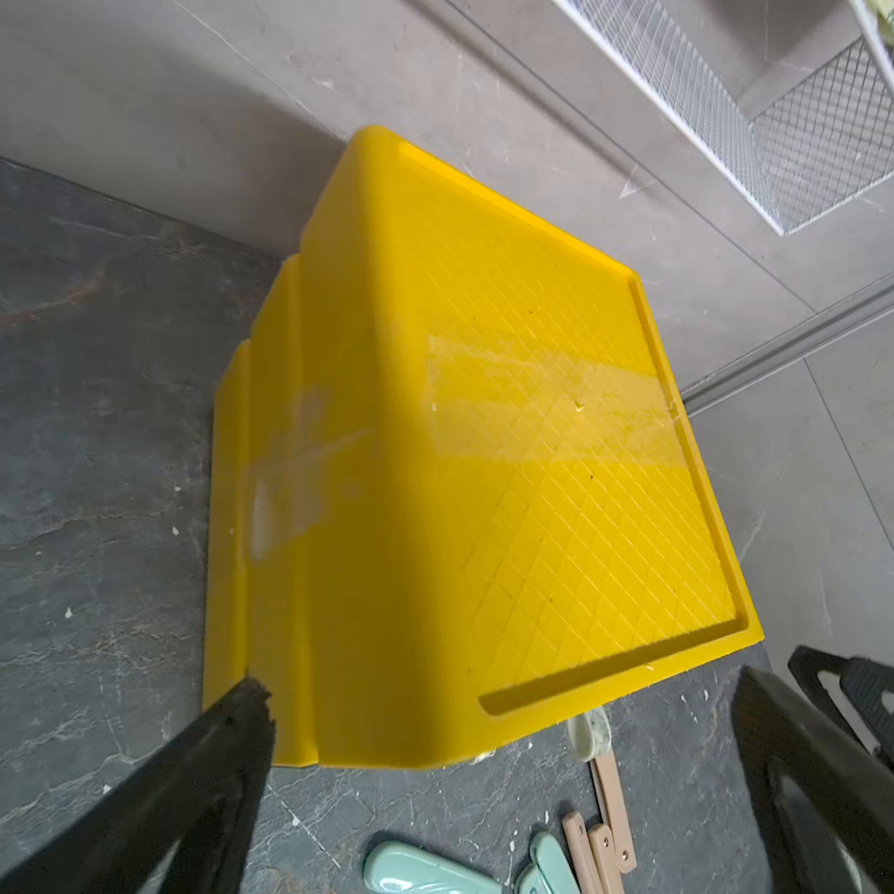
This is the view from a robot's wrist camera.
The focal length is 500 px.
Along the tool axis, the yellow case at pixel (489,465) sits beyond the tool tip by 76 millimetres.
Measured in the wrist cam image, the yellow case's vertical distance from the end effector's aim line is 5 millimetres up.
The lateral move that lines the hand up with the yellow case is 6 millimetres left.
